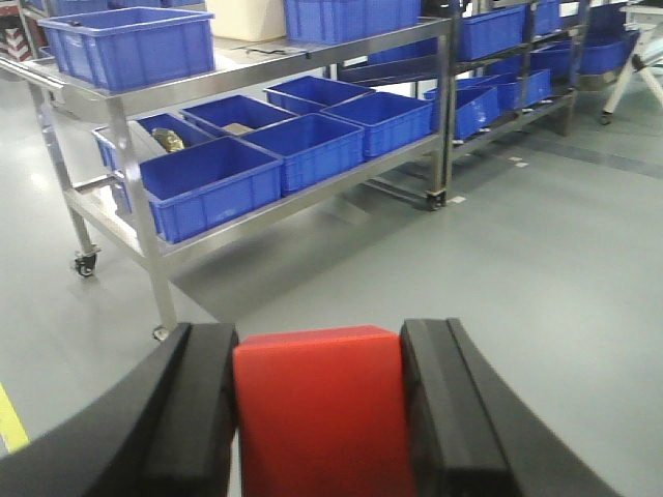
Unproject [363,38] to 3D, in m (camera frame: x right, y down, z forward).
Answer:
(0.155, -0.665, 1.815)

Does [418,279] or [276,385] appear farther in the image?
[418,279]

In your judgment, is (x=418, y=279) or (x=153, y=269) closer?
(x=153, y=269)

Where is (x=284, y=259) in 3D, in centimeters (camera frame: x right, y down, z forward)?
(-14.7, 13.9, 215.6)

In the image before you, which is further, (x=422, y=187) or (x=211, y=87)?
(x=422, y=187)

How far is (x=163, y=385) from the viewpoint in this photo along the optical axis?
8.4 centimetres

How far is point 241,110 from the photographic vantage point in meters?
2.391

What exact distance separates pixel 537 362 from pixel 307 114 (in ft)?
4.198

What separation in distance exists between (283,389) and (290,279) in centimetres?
194.2

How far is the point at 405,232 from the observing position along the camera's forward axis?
2302 millimetres

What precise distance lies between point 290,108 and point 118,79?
1182mm

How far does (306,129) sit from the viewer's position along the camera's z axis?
2161mm

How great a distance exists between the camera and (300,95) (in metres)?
2.658

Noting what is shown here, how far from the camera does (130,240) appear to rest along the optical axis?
5.283ft

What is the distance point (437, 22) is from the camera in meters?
1.993

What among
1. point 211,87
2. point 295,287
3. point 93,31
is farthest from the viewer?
point 295,287

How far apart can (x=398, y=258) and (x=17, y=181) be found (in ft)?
7.886

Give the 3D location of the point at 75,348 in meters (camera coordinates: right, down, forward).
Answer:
(-0.829, 0.415, 1.753)

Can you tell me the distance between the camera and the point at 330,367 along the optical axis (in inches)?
3.78

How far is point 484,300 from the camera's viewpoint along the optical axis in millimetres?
1831

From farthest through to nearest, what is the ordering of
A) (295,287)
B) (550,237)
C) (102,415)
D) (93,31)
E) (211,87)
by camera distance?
(550,237) > (295,287) > (211,87) > (93,31) > (102,415)

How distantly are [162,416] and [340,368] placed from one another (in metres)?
0.033

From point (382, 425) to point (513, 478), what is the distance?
3.5cm
